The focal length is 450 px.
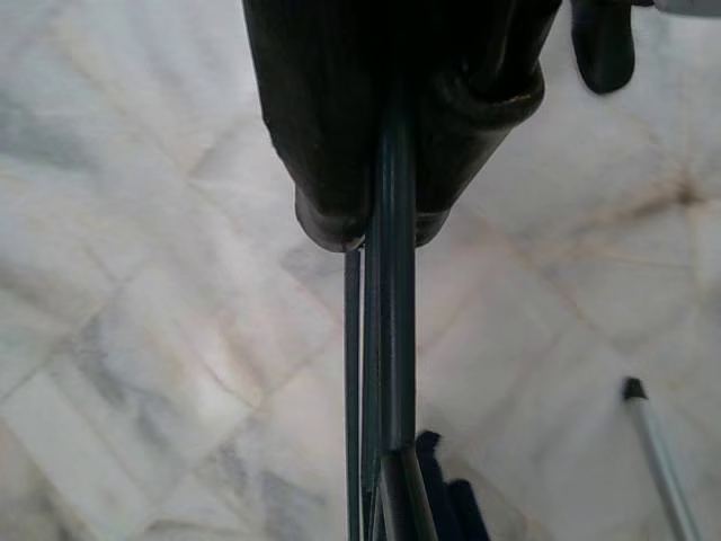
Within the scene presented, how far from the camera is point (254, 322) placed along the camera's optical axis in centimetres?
67.4

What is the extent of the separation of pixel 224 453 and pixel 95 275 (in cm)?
33.6

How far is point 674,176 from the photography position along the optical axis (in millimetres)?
630

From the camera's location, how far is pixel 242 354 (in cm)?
68.2

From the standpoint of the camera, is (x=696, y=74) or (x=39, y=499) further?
(x=39, y=499)

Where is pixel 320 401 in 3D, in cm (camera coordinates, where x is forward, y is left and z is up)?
(69.2, 6.5, -19.2)

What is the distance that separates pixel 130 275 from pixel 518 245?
0.569 m

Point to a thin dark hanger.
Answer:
(384, 373)

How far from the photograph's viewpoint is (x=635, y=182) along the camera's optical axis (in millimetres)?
631

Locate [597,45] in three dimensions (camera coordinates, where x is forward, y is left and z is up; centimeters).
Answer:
(58.3, -30.3, 29.8)

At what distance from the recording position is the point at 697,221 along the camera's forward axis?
0.640 metres

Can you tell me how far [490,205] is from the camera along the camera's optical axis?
637mm

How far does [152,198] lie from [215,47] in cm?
22.6

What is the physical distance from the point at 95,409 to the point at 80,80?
0.492m

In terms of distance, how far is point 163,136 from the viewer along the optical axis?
0.631 m

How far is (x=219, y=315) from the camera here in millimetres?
673

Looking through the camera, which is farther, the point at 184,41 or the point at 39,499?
the point at 39,499
